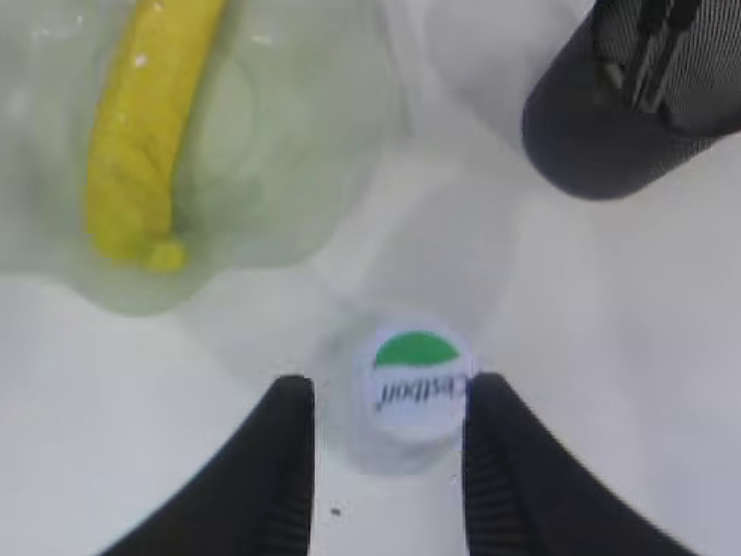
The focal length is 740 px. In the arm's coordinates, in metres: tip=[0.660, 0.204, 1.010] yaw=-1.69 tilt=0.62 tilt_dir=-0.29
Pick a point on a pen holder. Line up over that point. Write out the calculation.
Pen holder: pixel (598, 148)
Where the gripper would land: (356, 423)
Gap right in the image ≈ 0.118 m
Gap up in the image ≈ 0.120 m
Image right, in the arm's axes = (cos(yaw), sin(yaw)) = (cos(-1.69), sin(-1.69)) = (-0.119, -0.993)
Image up, in the arm's axes = (-sin(yaw), cos(yaw)) = (0.993, -0.119)
Move = gap right × image right + gap up × image up = 0.118 × (-0.119, -0.993) + 0.120 × (0.993, -0.119) = (0.105, -0.131) m
Goal = tip + move = (0.660, 0.204) + (0.105, -0.131) = (0.765, 0.073) m
Distance to move = √(0.105² + (-0.131)²) = 0.168 m
Already lined up (within 0.02 m)? 0.168 ≥ 0.02, so no
